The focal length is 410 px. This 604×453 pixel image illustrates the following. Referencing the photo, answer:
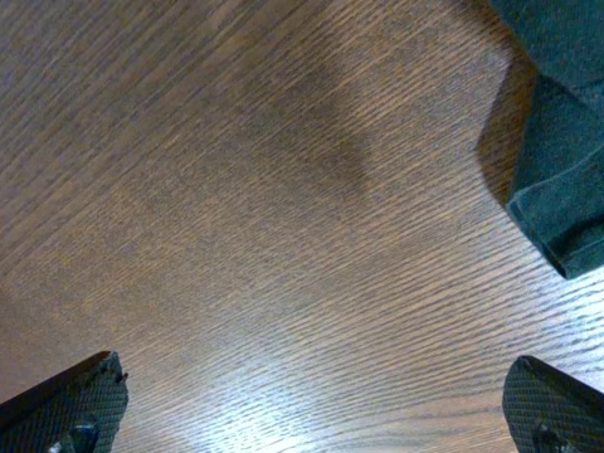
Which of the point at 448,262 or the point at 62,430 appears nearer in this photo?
the point at 62,430

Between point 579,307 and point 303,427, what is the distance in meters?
0.130

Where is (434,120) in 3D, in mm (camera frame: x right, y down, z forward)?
(42, -34, 128)

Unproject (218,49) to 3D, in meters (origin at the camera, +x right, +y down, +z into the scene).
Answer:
(-0.027, -0.058, 0.135)

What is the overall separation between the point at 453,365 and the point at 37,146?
18.9 cm

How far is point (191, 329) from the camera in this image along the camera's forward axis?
0.186 meters

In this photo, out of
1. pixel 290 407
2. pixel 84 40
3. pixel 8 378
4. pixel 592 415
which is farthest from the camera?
pixel 8 378

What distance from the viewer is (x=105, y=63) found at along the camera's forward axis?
14.6 centimetres

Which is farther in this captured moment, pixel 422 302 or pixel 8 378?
pixel 8 378

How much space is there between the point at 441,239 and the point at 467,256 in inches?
0.44

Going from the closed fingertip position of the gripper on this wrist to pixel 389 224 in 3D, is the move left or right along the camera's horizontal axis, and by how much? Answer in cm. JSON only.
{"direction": "right", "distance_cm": 2.9}

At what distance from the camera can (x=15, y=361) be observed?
0.225 meters

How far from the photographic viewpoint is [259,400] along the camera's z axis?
0.195 meters

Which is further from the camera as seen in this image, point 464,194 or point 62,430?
point 464,194

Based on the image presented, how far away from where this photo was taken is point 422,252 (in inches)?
5.77

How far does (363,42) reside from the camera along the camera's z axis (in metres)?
0.124

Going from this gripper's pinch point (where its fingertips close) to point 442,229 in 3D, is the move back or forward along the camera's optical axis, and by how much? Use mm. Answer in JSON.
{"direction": "forward", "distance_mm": 47}

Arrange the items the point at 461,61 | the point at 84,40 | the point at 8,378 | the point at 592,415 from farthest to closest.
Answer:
1. the point at 8,378
2. the point at 84,40
3. the point at 461,61
4. the point at 592,415

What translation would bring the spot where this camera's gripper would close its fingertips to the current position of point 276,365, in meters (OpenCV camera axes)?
(-0.014, 0.028, 0.089)

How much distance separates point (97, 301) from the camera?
19.3cm

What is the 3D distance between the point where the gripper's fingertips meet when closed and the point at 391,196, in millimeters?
70

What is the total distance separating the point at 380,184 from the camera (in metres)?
0.140

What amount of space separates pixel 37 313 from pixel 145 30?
0.495ft

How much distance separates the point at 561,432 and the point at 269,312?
11.6 cm

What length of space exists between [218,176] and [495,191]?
0.097 meters

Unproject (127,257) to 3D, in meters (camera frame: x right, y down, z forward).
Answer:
(-0.075, 0.013, 0.178)

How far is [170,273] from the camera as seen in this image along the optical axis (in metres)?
0.176
